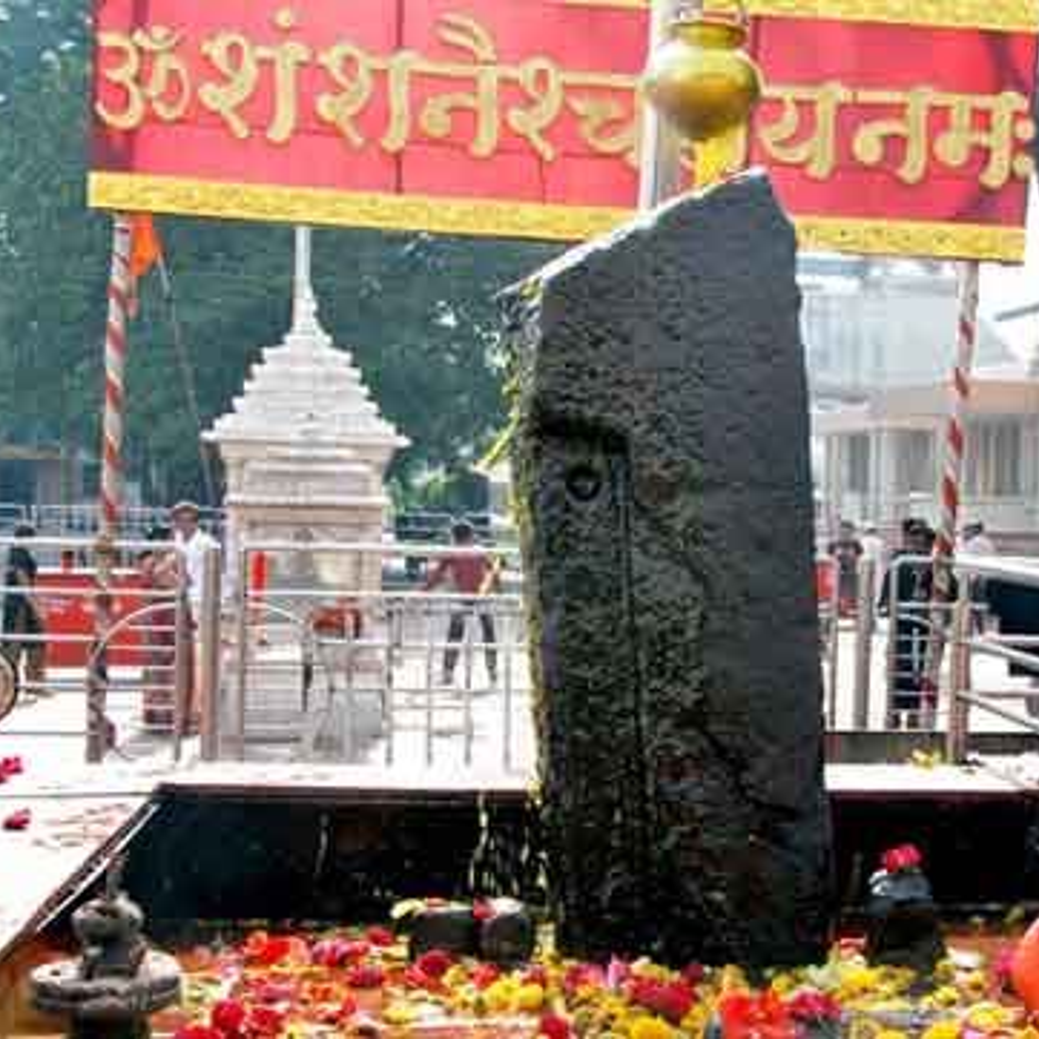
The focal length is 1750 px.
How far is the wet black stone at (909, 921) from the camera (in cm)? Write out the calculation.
Opposite edges: (916, 868), (916, 972)
Actual size ≈ 26.6 cm
Size in pixels = 972 − 868 = 104 px
Depth = focal length × actual size / size in pixels = 1750 × 26.6 / 104 = 447.6 cm
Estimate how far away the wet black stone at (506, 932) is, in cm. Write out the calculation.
Opposite edges: (506, 897), (506, 967)
Actual size ≈ 16.5 cm
Size in pixels = 967 − 897 = 70 px
Depth = focal length × actual size / size in pixels = 1750 × 16.5 / 70 = 412.5 cm
